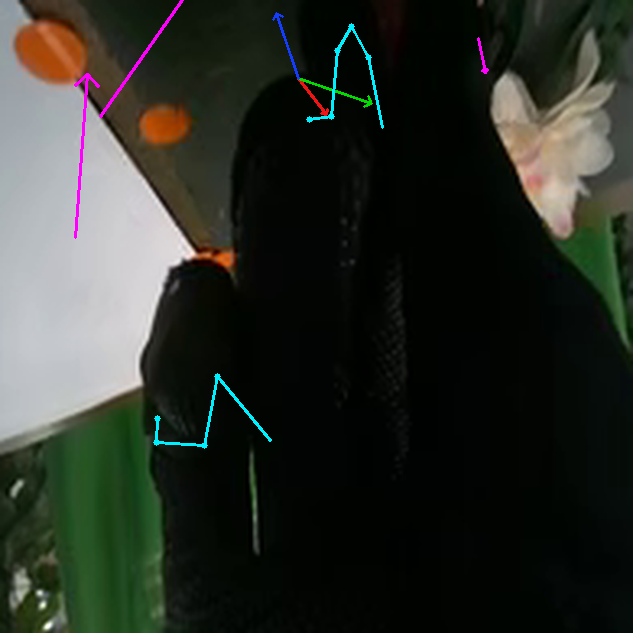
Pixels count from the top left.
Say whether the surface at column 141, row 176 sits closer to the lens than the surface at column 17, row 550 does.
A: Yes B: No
A
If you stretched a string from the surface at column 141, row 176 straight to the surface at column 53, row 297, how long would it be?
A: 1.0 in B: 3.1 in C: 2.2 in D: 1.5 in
B
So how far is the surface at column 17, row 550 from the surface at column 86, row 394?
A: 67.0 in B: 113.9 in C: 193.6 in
B
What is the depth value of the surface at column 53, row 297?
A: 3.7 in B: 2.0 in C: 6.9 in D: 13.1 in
C
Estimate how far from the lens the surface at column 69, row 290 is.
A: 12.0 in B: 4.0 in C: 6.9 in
C
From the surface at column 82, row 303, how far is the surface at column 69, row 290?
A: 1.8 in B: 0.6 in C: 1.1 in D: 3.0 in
B
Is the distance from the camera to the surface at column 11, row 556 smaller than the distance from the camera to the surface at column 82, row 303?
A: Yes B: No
B
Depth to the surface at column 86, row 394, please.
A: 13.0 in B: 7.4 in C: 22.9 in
A
